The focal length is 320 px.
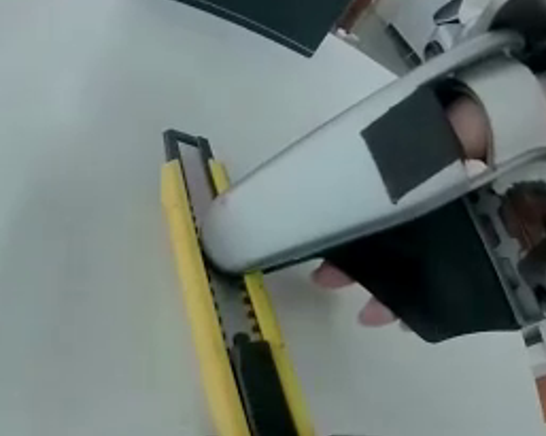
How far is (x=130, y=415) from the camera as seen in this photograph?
0.09 metres

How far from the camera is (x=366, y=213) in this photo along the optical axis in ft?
0.26

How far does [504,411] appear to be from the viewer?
0.657 ft

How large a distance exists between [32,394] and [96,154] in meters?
0.11

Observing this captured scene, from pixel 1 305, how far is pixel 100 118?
109mm

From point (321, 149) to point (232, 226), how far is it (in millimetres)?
33

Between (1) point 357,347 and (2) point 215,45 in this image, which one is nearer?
(1) point 357,347

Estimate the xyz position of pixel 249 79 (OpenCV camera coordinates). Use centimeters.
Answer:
(-1.8, -11.2, 25.6)

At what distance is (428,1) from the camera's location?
355.3cm

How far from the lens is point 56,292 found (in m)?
0.10

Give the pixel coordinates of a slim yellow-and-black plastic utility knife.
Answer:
(234,324)

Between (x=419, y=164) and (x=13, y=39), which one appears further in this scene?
(x=13, y=39)

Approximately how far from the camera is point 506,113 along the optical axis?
0.07 m

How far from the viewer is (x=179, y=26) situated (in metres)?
0.26

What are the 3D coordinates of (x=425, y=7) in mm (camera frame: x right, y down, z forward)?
(1865, -2687, 3591)

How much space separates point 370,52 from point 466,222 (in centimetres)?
312.5

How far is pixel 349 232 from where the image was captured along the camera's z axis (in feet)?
0.27

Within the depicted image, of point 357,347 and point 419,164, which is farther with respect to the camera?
point 357,347
